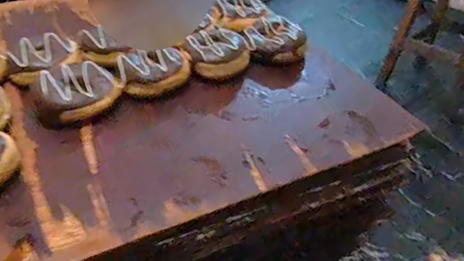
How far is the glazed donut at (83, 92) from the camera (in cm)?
52.6
